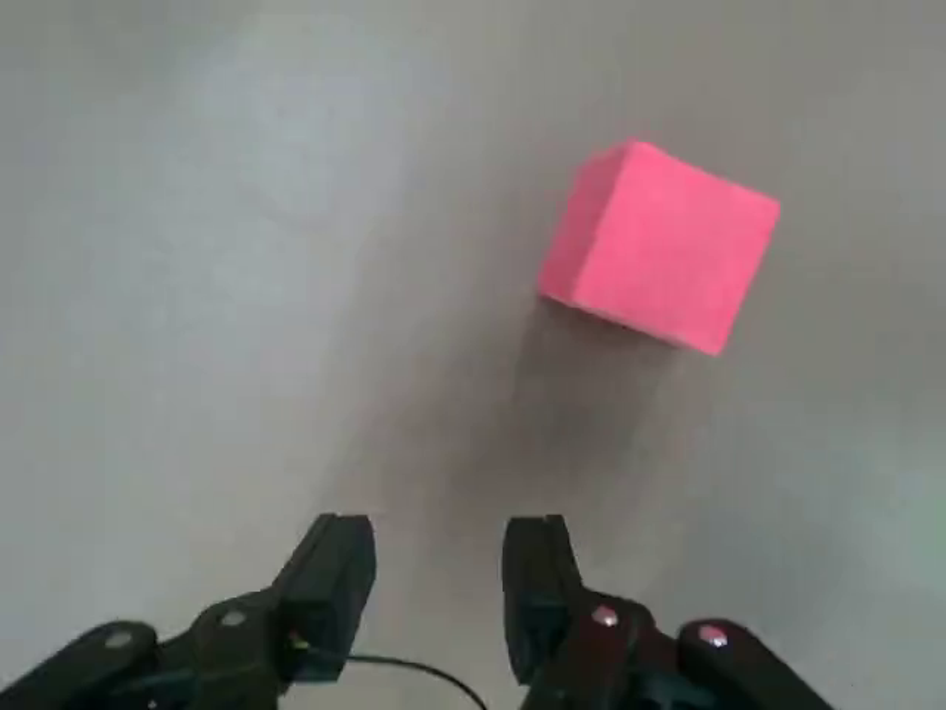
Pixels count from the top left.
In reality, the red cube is 78 millimetres wide.
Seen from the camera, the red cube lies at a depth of 201 millimetres.
